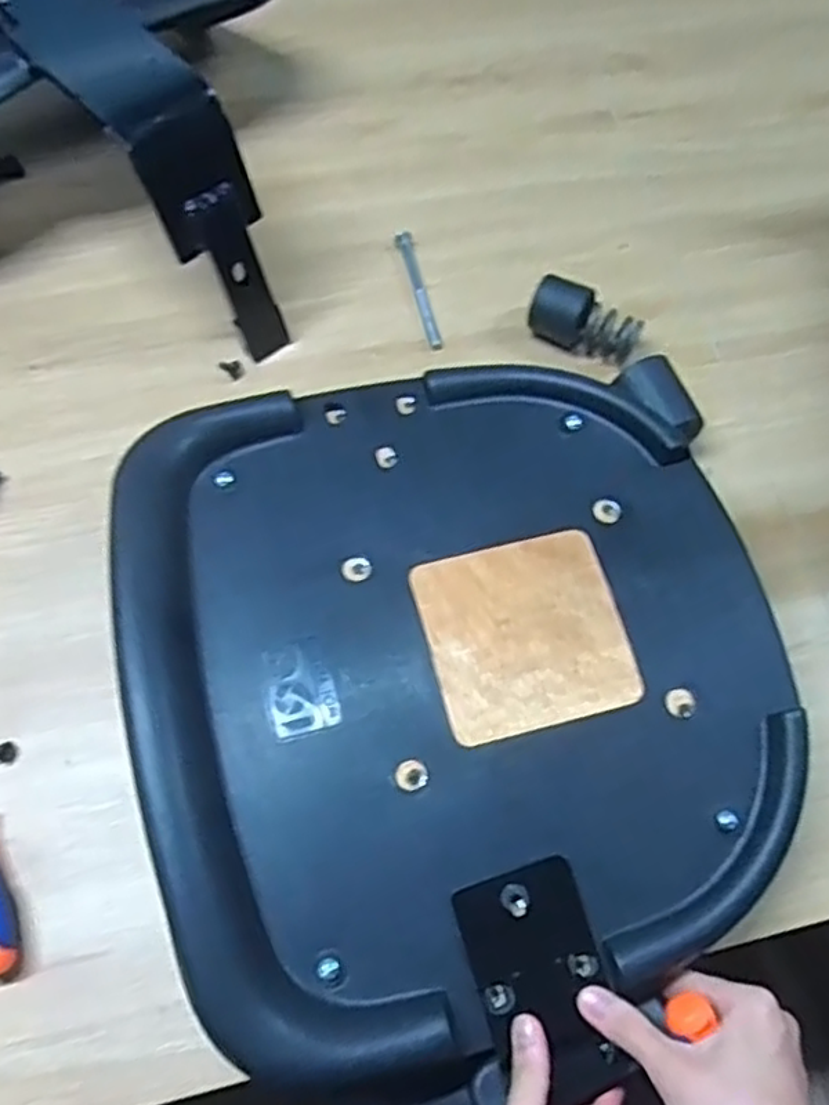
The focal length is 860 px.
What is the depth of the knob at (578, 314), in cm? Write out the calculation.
Edges: (531, 298), (635, 347)
True span ≈ 9.5 cm
Span in the image = sqrt((635 - 531)^2 + (347 - 298)^2) = 115 px
Depth = focal length * true span / span in the image = 860 * 9.5 / 115 = 71.0 cm
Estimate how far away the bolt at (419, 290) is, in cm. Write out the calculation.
Edges: (400, 232), (436, 350)
True span ≈ 10.7 cm
Span in the image = sqrt((436 - 400)^2 + (350 - 232)^2) = 123 px
Depth = focal length * true span / span in the image = 860 * 10.7 / 123 = 74.8 cm
